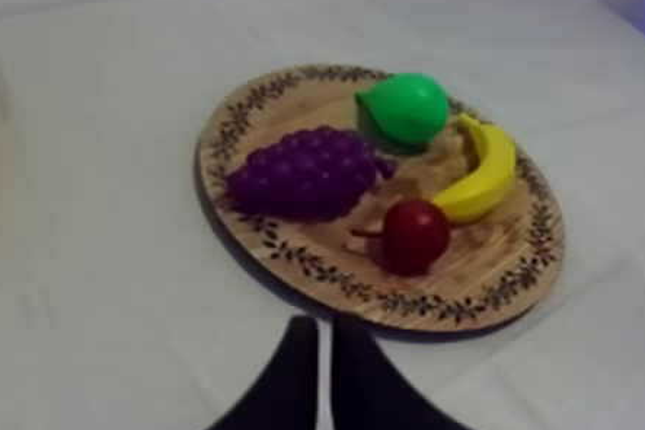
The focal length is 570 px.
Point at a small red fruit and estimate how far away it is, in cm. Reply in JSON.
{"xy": [414, 233], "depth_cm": 39.4}
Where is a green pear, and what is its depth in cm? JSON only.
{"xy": [406, 107], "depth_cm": 49.4}
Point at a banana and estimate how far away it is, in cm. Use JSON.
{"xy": [482, 169], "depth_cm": 46.9}
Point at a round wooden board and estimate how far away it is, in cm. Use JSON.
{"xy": [500, 284], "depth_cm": 41.8}
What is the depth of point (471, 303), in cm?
39.7
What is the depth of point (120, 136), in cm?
46.8
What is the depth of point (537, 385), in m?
0.366
